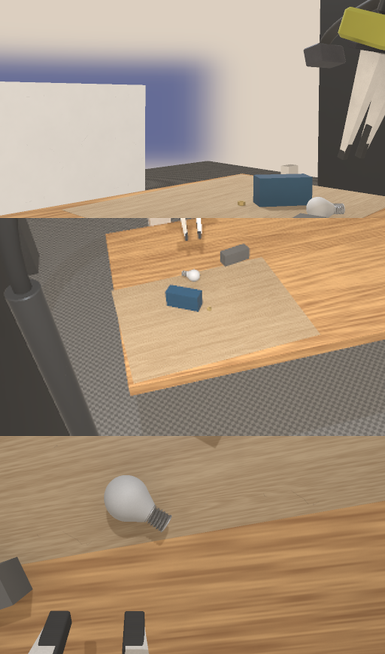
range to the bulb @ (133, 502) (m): 0.158
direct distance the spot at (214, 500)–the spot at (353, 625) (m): 0.155
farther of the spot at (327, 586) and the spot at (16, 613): spot at (327, 586)
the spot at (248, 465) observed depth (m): 0.197
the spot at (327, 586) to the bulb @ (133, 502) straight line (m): 0.166
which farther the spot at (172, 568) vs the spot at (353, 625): spot at (353, 625)
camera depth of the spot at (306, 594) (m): 0.224
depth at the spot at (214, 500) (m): 0.197
